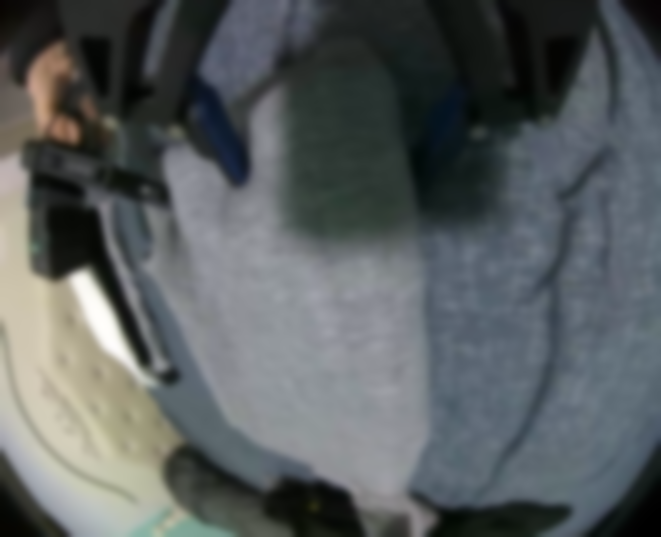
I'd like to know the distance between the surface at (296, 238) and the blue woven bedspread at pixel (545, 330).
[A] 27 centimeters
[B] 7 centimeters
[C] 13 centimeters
[C] 13 centimeters
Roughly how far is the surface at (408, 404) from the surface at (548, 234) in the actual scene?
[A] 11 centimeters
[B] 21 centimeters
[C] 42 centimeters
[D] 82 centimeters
[A] 11 centimeters
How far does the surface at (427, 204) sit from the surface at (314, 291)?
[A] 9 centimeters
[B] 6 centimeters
[B] 6 centimeters
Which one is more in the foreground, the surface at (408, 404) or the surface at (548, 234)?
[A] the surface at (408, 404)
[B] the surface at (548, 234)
[B] the surface at (548, 234)
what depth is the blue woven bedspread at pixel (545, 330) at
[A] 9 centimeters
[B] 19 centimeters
[A] 9 centimeters
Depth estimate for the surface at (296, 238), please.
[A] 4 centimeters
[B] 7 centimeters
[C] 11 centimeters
[C] 11 centimeters
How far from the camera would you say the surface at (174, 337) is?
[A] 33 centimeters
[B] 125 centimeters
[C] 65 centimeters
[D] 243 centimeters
[A] 33 centimeters
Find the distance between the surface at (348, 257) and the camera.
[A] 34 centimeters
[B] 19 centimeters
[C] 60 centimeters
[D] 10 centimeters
[D] 10 centimeters
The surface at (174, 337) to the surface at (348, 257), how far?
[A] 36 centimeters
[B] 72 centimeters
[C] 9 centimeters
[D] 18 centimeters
[A] 36 centimeters
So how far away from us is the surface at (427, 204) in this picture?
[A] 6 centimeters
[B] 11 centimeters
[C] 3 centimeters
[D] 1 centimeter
[B] 11 centimeters
